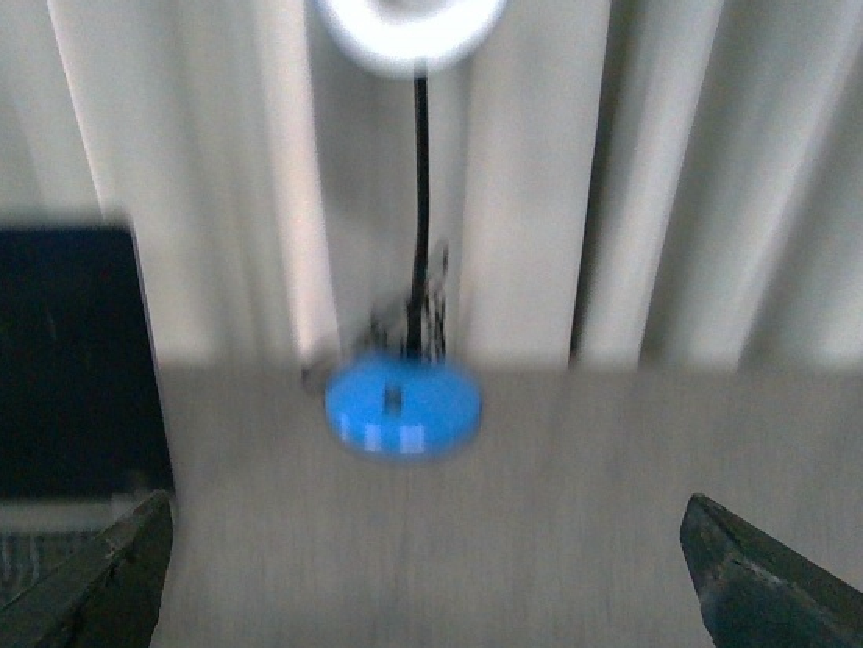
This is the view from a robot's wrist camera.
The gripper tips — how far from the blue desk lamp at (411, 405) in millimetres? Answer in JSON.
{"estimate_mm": 419}
